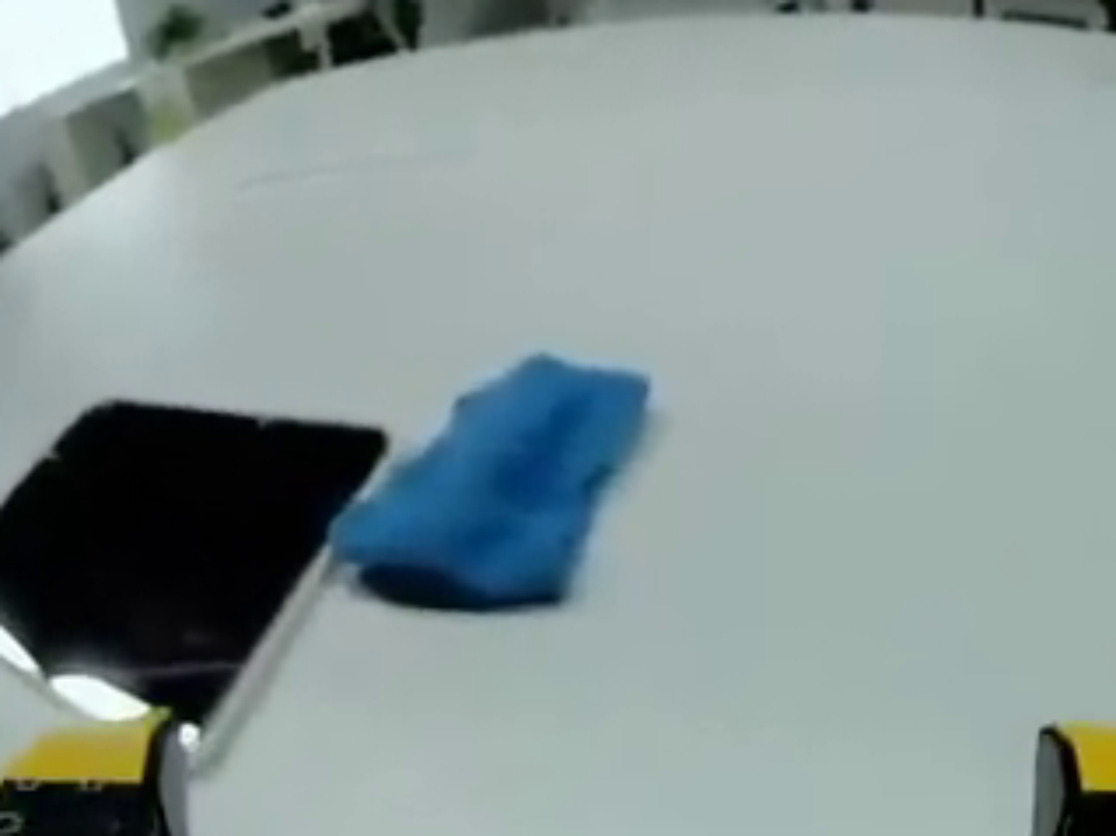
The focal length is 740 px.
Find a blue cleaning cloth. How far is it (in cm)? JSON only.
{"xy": [477, 526], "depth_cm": 22.6}
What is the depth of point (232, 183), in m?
0.71
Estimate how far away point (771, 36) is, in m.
0.84
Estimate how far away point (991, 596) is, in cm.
19.3
